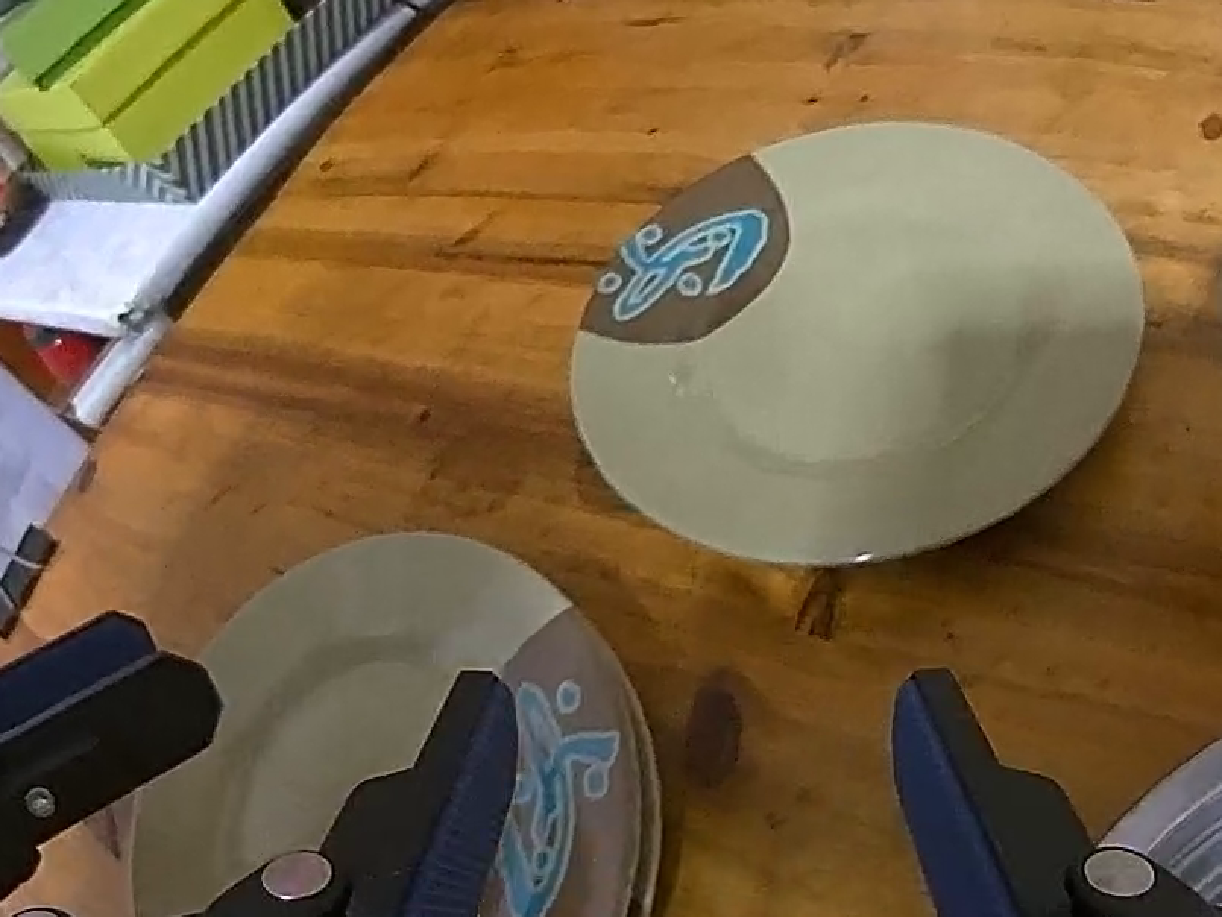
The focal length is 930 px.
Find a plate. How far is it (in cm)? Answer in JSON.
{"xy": [862, 342], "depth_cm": 24.1}
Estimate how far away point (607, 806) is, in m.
0.17
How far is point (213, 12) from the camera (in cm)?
46.8
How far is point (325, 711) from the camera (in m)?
0.23
